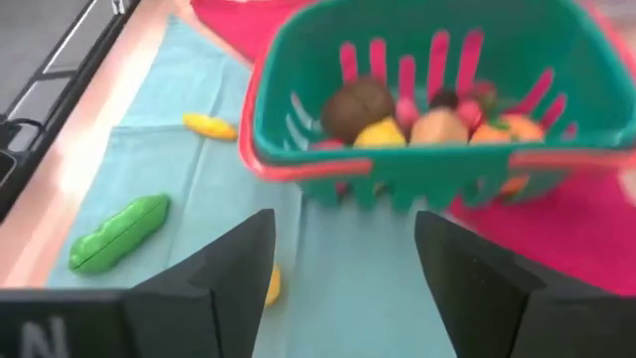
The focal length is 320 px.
- To push the tan potato-shaped toy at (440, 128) off the farther of the photo's left and right edges, which side of it do I poke, right or left?
- right
- On which side of the tan potato-shaped toy, left or right as the camera sees it, should a brace go so it doesn't tip when the gripper pulls it sideways?
- left
